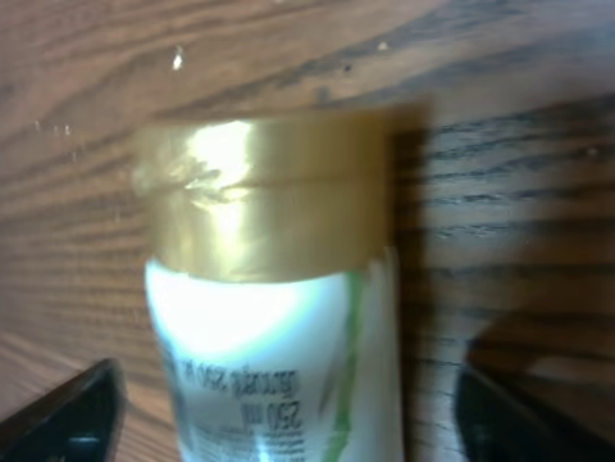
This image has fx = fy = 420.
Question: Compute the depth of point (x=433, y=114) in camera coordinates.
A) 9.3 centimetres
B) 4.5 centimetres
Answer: A)

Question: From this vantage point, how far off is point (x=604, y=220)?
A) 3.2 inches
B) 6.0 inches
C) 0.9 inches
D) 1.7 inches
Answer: A)

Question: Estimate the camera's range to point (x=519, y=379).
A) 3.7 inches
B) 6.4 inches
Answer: A)

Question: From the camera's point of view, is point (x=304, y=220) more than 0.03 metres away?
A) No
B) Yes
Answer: B)

